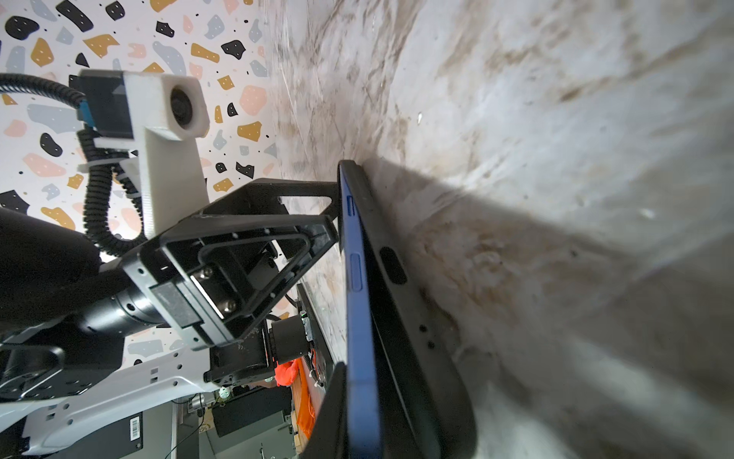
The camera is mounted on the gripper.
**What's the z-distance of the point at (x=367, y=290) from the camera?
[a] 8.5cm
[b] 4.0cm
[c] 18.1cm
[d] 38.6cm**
a

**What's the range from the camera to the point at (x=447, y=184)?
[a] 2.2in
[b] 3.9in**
b

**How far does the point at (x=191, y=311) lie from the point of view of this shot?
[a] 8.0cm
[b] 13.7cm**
b

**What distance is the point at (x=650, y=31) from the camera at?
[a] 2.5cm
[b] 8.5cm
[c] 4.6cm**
c

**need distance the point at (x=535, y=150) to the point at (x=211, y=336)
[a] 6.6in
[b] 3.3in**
a

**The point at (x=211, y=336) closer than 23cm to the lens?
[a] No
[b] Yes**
b

